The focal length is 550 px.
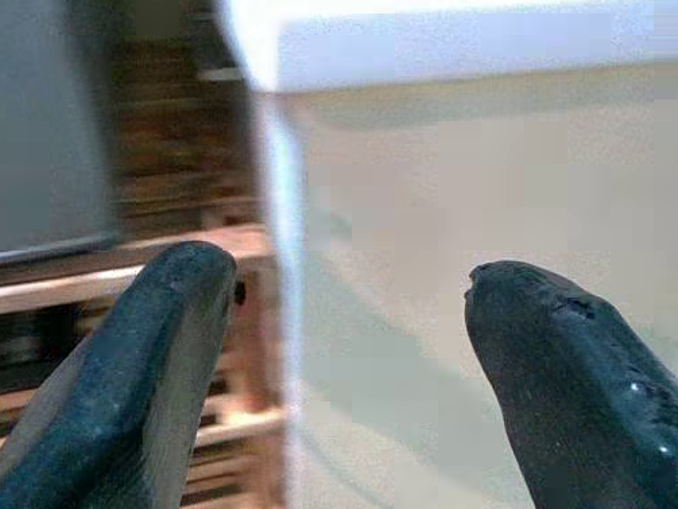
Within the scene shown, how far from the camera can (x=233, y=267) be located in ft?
0.336

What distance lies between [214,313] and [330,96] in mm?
176

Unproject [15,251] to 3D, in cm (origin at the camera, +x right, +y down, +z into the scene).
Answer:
(-19.0, -0.2, 30.7)

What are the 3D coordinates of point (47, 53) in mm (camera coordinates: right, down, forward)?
(-142, -98, 251)

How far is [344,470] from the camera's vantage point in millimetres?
475

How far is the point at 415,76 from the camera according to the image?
0.247m

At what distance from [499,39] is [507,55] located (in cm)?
1.2

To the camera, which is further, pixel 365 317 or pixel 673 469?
pixel 365 317

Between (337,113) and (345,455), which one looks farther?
(345,455)

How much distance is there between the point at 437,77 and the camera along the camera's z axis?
250mm

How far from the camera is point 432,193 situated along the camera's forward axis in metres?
0.300

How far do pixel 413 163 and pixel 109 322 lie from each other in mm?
233

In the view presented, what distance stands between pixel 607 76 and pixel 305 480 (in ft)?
1.248

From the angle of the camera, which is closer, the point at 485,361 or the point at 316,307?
the point at 485,361

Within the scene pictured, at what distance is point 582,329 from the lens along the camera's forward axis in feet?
0.238

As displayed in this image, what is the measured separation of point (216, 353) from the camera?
0.098 metres

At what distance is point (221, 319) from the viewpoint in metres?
0.100
